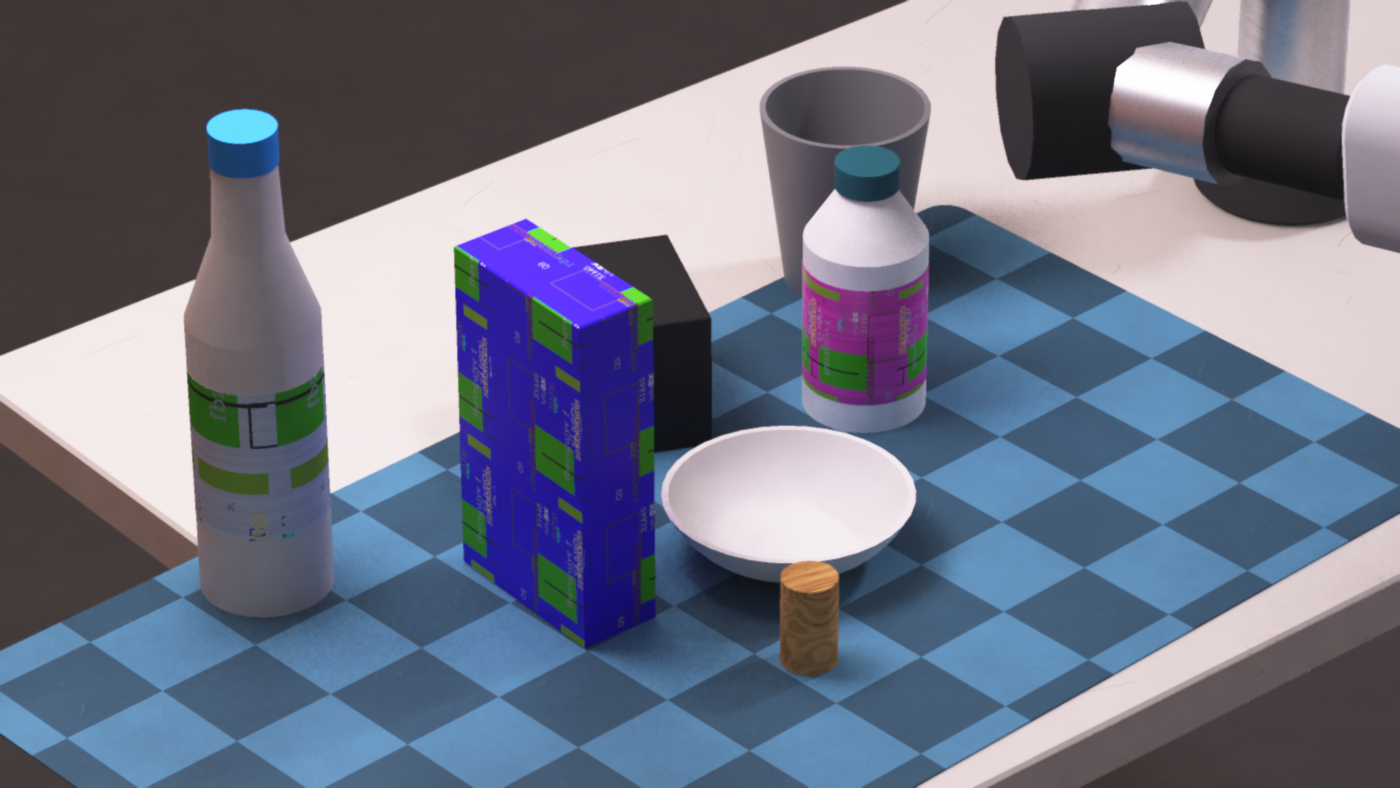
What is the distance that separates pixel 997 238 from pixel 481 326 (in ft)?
1.350

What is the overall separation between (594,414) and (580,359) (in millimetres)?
31

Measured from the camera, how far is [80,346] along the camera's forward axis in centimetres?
256.6

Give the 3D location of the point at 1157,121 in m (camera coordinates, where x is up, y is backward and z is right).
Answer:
(0.113, -2.212, 0.189)

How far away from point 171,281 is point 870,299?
1.814 meters

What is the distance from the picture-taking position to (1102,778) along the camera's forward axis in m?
3.627

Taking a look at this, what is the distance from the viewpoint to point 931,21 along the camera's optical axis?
2.849 metres

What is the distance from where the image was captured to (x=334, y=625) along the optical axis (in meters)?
2.359

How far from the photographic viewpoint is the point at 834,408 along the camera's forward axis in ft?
8.175

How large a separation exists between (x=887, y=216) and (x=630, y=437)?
212 mm

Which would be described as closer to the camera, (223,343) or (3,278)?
(223,343)

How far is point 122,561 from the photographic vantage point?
12.665ft

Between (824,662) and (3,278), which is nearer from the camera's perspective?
(824,662)

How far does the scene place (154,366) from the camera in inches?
100.38

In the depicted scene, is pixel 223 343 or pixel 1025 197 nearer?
pixel 223 343

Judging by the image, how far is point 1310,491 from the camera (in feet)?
8.037

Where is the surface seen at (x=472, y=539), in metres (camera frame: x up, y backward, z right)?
(-0.065, -2.388, -0.102)
